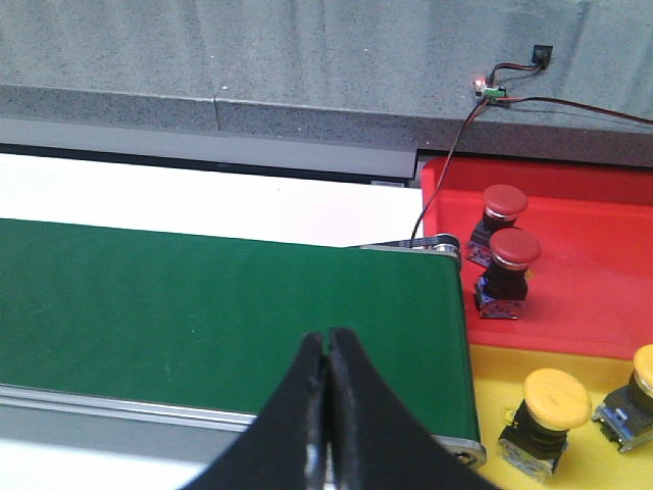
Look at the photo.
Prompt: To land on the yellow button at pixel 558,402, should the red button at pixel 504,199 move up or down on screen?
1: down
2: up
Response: 1

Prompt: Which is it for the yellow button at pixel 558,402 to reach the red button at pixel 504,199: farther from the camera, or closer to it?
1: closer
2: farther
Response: 2

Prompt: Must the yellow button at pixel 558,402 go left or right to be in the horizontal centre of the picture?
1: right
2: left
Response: 2

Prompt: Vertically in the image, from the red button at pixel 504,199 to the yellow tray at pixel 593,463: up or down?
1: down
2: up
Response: 1

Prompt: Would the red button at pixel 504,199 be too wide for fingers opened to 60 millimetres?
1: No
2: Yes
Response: 1

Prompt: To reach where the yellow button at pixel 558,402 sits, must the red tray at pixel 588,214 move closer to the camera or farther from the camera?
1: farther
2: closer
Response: 2

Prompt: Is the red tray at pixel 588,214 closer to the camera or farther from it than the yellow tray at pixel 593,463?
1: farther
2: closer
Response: 1

